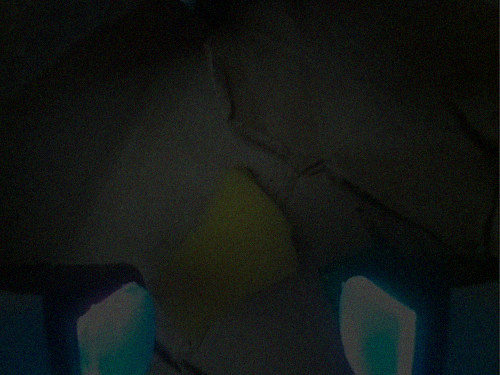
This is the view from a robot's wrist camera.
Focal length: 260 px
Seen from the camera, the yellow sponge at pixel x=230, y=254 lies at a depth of 4 inches.
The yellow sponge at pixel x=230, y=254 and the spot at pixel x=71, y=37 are 4 inches apart.
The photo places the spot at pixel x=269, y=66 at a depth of 5 inches.
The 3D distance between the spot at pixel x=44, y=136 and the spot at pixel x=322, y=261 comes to 5 inches.
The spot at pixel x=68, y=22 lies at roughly 3 inches from the camera.
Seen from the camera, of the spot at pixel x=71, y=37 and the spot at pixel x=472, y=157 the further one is the spot at pixel x=472, y=157.
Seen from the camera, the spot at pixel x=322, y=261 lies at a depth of 4 inches.
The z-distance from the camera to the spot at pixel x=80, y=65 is 4 inches.
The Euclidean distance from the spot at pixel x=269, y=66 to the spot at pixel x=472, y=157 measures 4 inches.
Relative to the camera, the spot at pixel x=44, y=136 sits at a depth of 4 inches.
